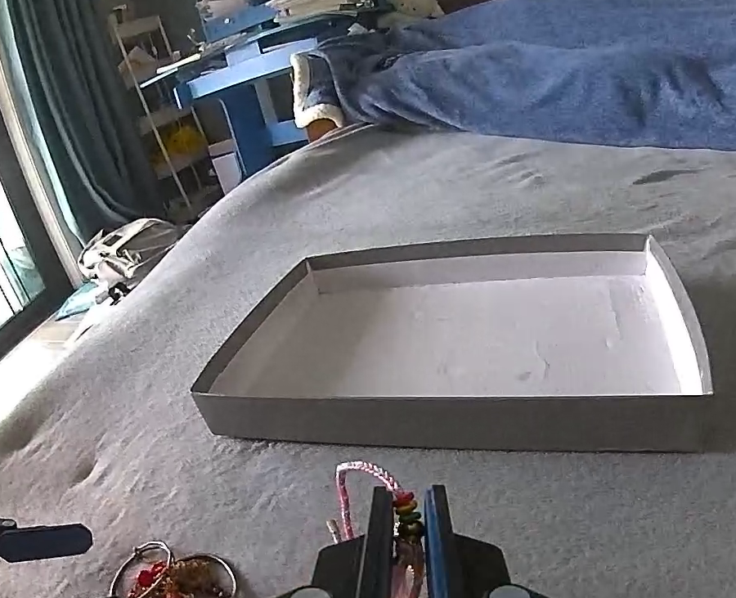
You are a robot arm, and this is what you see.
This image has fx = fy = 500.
1. Need depth of the spot at (x=660, y=138) from the camera. [inches] Digits only.
30.4
2. Depth reading at the spot at (x=141, y=365), in inches? Digits only.
16.4
3. Please identify which of the spot at (x=344, y=110) and the spot at (x=159, y=204) is nearest the camera.
spot at (x=344, y=110)
4. The spot at (x=657, y=362): more than 5.3 in from the lens or not? Write 1 for yes and 0 for no.
1
5. Tell me how far into the scene the spot at (x=324, y=465) sits, measured from the camera. [inches] Digits only.
10.3
6. Estimate the true distance between the spot at (x=344, y=110) and the spot at (x=324, y=465). [inches] Digits only.
37.1
7. how far away is the spot at (x=450, y=87) from the camera in this shot
[inches] Digits only.
38.3
8. I'd like to know the distance between the spot at (x=159, y=204) and the spot at (x=141, y=365). [inches] Digits only.
72.9
